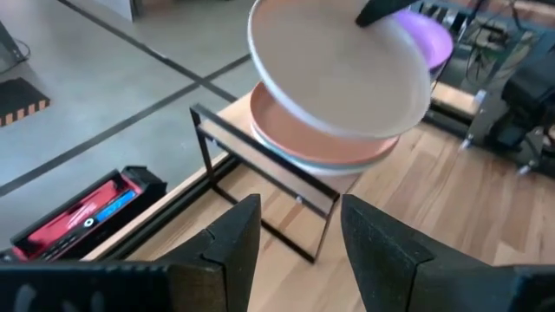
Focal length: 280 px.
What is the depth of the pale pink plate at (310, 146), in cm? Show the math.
Real span ≈ 15.5 cm
Edge pixels: (251, 109), (377, 159)
Apparent span = √((377 − 251)² + (159 − 109)²) = 136 px
Distance from the camera = focal length × real span ÷ apparent span = 280 × 15.5 ÷ 136 = 31.9 cm
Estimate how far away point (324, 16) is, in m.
0.298
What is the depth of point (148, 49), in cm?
250.7
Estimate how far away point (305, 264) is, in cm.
39.2
